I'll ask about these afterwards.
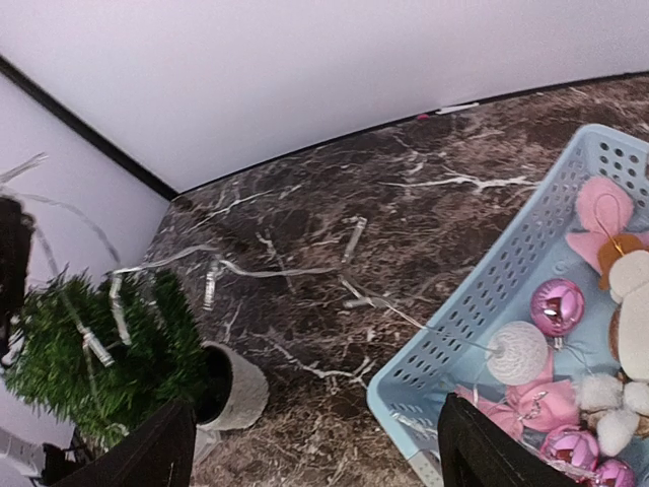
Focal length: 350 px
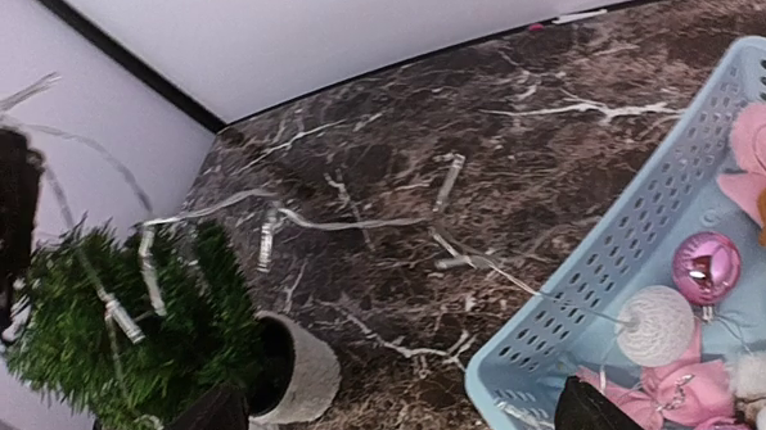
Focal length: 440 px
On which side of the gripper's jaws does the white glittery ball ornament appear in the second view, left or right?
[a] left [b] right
b
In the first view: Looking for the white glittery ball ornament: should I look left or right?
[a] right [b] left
a
